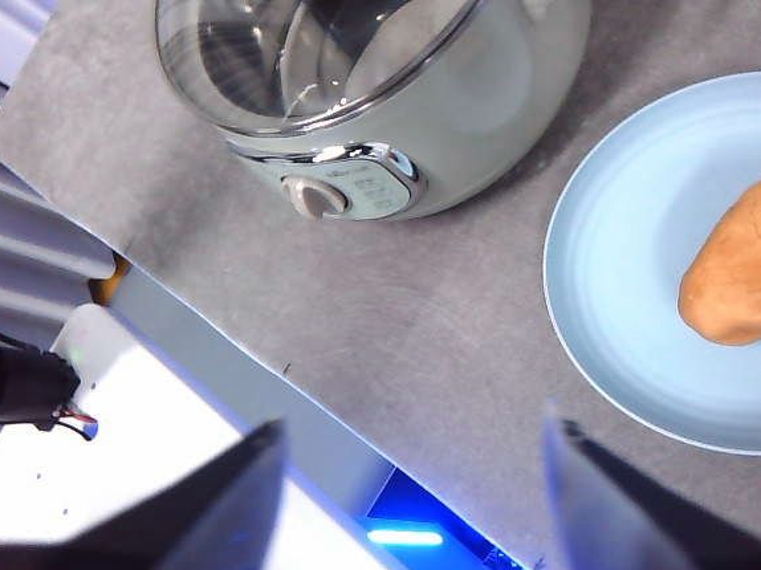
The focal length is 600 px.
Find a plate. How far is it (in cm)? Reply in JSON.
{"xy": [621, 305], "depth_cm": 34.0}
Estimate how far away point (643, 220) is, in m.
0.346
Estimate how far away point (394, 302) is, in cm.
41.1
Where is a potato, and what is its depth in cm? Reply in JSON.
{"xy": [760, 259], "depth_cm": 26.7}
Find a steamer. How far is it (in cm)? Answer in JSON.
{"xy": [488, 108], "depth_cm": 31.8}
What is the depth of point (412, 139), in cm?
31.3
